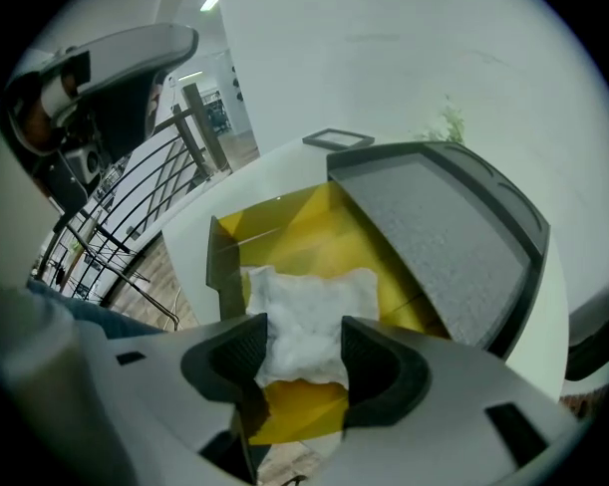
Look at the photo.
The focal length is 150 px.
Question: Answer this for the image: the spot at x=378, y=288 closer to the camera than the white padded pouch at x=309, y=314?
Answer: No

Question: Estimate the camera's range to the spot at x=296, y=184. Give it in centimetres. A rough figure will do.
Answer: 25 centimetres

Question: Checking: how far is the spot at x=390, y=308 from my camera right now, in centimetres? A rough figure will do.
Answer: 12 centimetres

